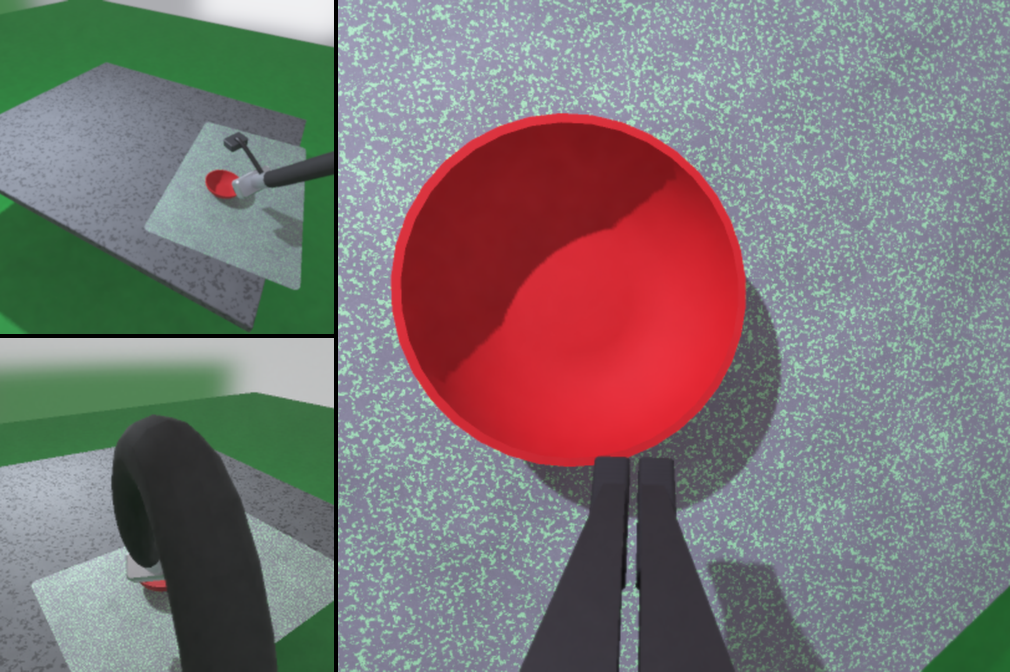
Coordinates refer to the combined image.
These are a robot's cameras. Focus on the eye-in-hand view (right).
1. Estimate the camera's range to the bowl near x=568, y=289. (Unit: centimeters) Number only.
18.0
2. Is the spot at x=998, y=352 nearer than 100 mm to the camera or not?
no
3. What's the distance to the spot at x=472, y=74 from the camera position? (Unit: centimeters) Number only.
17.1
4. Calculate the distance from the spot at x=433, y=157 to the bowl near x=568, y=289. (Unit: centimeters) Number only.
7.5
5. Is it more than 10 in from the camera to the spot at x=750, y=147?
no
